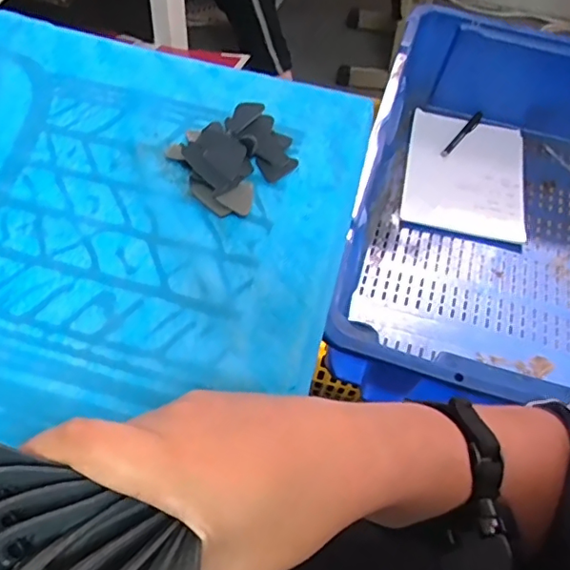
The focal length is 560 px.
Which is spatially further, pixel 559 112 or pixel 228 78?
pixel 559 112

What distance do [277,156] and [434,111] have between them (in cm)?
74.7

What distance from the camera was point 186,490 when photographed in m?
0.192

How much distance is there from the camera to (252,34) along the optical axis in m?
1.487

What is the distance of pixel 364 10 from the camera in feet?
6.393

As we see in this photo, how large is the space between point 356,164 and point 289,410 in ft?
0.836

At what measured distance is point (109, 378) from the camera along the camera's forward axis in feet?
1.060

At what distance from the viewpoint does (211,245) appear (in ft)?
1.241

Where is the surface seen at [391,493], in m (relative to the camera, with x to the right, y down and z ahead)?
(0.042, 0.082, 0.223)

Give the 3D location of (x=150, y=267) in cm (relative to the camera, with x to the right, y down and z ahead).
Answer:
(-8.8, -1.1, 36.7)

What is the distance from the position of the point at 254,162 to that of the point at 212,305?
127 mm

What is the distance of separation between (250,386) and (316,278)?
91mm

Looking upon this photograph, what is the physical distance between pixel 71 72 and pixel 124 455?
0.383 metres

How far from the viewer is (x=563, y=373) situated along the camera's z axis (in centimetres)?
76.3

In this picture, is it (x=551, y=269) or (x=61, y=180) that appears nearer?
(x=61, y=180)

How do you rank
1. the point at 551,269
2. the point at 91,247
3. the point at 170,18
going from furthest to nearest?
the point at 170,18, the point at 551,269, the point at 91,247

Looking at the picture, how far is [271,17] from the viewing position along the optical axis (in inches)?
56.37

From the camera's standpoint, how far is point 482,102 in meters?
1.046

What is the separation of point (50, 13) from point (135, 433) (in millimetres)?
2089

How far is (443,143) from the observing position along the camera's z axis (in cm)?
100.3

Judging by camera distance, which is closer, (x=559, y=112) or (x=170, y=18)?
(x=559, y=112)

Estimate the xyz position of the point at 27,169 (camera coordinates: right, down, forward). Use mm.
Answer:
(-187, -84, 409)

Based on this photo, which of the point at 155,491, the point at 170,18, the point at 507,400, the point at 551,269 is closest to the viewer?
the point at 155,491
